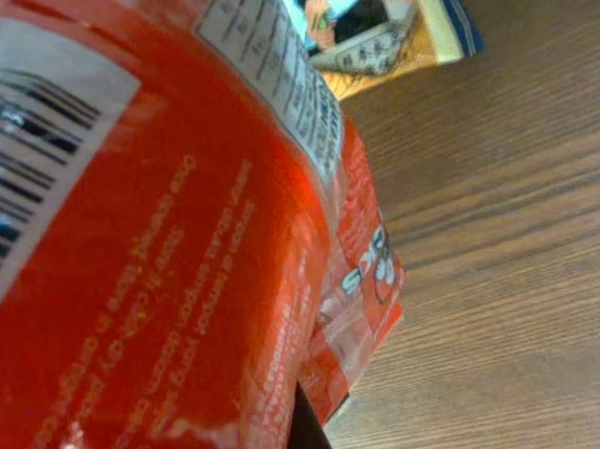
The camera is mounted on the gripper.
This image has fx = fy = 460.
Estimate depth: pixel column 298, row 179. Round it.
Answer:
8 cm
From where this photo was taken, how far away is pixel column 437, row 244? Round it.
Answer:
20 cm
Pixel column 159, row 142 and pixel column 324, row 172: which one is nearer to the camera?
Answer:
pixel column 159, row 142
